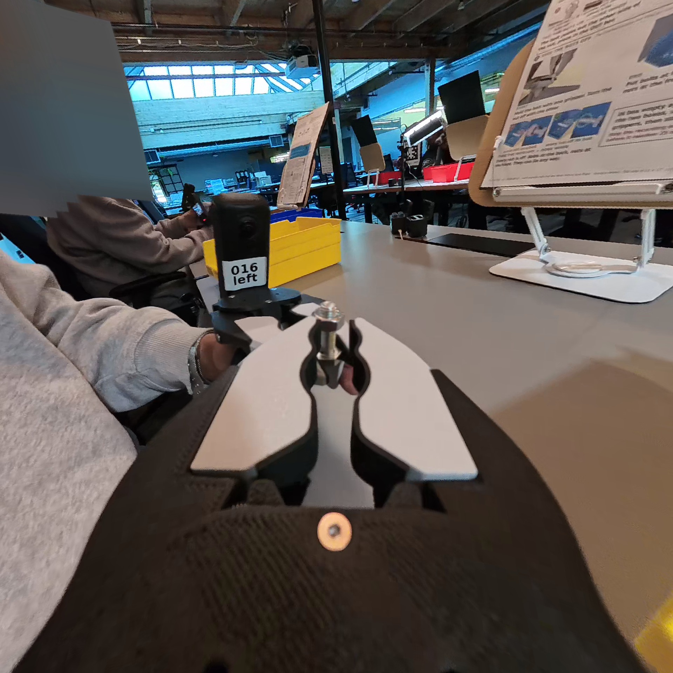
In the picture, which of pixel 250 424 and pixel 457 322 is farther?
pixel 457 322

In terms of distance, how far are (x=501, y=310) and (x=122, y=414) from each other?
1.377 m

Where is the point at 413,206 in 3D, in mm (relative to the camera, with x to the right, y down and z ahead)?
(676, -1139, 2469)

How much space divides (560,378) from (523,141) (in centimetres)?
36.8

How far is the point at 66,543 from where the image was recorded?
191mm

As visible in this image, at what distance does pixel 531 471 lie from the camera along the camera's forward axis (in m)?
0.065

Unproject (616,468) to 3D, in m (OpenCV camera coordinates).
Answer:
(0.198, 0.093, 0.200)

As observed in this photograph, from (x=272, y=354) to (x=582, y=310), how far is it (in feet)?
1.478

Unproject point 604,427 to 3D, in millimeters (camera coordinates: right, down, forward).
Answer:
(217, 74, 228)

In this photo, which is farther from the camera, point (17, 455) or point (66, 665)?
point (17, 455)

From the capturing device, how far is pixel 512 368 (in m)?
0.303

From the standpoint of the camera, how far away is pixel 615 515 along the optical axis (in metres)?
0.175

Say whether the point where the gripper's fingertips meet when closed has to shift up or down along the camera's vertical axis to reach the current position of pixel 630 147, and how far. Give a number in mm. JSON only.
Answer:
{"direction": "up", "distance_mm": 212}

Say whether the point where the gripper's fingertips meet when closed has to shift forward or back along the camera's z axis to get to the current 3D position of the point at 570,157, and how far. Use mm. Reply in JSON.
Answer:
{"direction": "forward", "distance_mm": 229}

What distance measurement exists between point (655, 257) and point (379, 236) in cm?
64.1

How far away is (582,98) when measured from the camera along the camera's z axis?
0.367 metres

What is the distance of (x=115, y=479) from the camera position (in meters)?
0.243

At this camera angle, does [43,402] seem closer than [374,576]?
No

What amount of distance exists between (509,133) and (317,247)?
0.402 metres

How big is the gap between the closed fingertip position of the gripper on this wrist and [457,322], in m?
0.307

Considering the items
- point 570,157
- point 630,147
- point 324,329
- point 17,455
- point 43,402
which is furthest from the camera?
point 570,157

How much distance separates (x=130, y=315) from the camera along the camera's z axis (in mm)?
323

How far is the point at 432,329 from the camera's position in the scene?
0.393m

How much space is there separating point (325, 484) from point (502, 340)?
0.272m

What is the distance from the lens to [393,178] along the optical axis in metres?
2.940

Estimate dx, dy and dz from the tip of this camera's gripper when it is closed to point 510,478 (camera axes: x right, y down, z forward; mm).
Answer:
(40, 39, -82)

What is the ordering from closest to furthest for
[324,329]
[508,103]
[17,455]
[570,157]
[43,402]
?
[324,329]
[17,455]
[43,402]
[570,157]
[508,103]
